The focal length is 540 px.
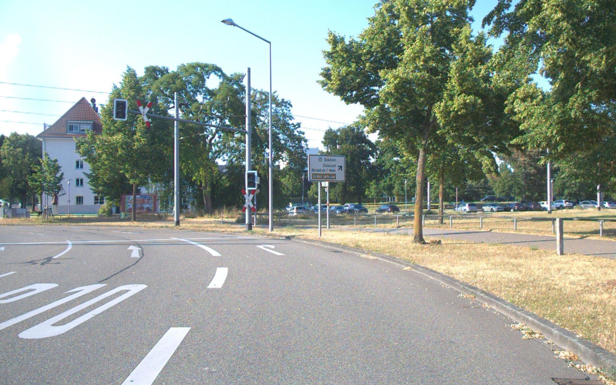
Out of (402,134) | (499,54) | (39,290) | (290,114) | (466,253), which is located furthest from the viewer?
(290,114)

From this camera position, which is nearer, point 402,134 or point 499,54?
point 499,54

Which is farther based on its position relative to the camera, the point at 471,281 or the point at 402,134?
the point at 402,134

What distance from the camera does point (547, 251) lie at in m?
14.8

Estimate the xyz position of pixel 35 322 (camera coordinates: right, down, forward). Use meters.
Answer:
(-3.48, 1.58, 6.97)

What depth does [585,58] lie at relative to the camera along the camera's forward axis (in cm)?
756

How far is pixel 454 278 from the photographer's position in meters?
10.1

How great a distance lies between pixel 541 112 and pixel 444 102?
5.24 metres

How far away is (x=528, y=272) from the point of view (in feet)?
36.5

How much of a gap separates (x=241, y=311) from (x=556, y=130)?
694 centimetres

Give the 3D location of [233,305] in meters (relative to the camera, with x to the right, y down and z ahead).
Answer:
(-1.09, 1.58, 8.00)

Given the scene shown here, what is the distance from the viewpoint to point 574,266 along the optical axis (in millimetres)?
11849

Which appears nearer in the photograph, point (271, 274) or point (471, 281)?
point (471, 281)

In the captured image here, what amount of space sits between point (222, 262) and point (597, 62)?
9.62 metres

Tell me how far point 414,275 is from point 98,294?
6.14m

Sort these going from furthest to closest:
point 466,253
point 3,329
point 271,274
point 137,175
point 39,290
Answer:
point 137,175 → point 466,253 → point 271,274 → point 39,290 → point 3,329

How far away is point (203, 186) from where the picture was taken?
2030 inches

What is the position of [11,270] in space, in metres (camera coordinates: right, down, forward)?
(-6.65, 1.68, 12.27)

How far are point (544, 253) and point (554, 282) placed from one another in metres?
5.62

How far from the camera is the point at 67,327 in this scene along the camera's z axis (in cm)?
678

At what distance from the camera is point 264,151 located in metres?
56.3

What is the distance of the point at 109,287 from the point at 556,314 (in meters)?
7.35

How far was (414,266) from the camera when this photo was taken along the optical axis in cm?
1243
